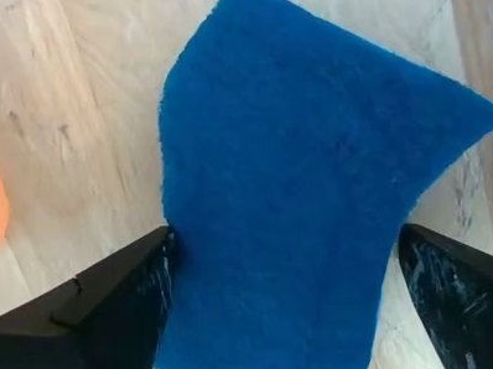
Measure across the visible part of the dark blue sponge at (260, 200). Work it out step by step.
Physical size ~ 6.4 cm
Edges: (161, 146), (384, 269)
Size in the image = sqrt((384 - 161)**2 + (269 - 146)**2) = 255 px
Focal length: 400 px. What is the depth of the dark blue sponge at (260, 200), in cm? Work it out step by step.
Distance from the camera = focal length * physical size / size in the image = 400 * 6.4 / 255 = 10.0 cm
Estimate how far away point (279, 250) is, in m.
0.102
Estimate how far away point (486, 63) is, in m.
0.095
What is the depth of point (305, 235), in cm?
10.0
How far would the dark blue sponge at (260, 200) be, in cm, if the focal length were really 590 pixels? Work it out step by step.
Distance from the camera = focal length * physical size / size in the image = 590 * 6.4 / 255 = 14.8 cm
